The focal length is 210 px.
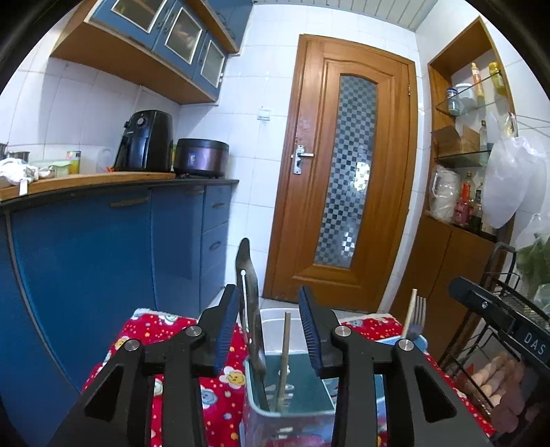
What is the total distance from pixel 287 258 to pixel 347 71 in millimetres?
1330

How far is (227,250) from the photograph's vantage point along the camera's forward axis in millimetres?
1456

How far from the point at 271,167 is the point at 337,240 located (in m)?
0.620

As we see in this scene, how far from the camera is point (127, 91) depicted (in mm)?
734

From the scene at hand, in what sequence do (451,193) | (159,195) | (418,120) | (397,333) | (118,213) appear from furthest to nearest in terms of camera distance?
(418,120) > (451,193) > (159,195) > (118,213) > (397,333)

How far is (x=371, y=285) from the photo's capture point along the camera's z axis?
1338mm

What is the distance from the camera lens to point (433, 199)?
0.934 m

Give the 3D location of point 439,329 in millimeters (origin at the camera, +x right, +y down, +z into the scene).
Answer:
(769, 428, 668)

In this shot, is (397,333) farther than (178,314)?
No

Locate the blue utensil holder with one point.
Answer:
(292, 409)

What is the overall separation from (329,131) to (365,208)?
52.3 centimetres

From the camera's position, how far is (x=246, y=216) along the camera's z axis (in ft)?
4.523

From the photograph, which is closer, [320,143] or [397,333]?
[397,333]

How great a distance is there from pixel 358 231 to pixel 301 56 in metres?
1.248

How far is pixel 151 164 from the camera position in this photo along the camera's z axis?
0.731 meters

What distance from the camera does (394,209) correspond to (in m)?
1.200

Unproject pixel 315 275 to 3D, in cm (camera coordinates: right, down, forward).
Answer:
(29.9, 26.3, 137.9)

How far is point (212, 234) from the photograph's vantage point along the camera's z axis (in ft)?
3.763
